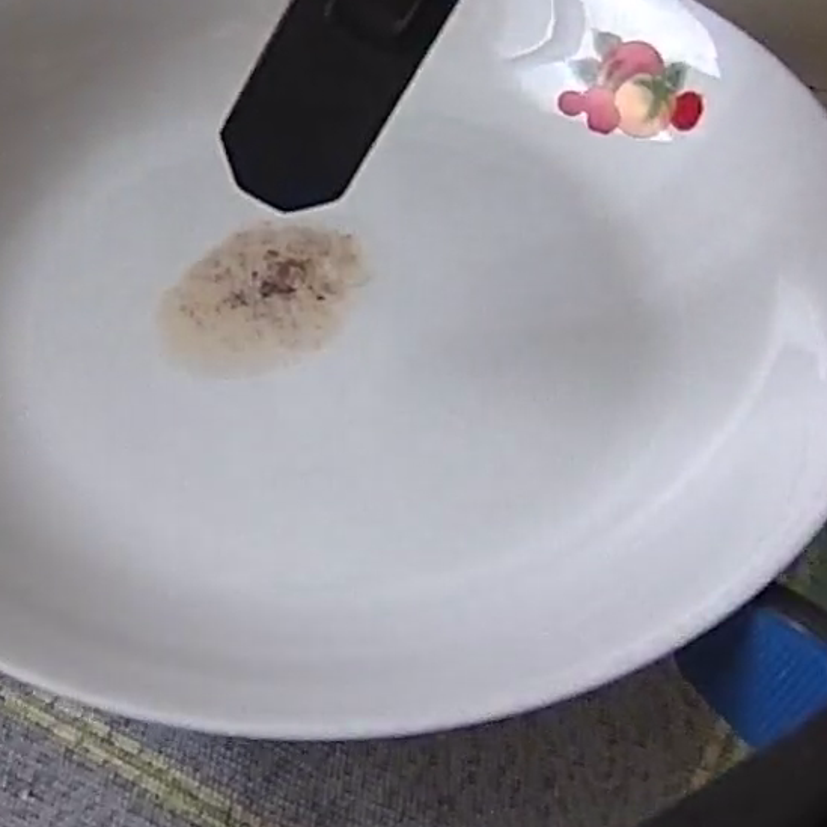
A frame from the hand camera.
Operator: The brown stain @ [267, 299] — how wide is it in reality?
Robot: Probably around 3.6 cm.
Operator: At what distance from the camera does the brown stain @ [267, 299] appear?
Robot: It's 18.5 cm away.
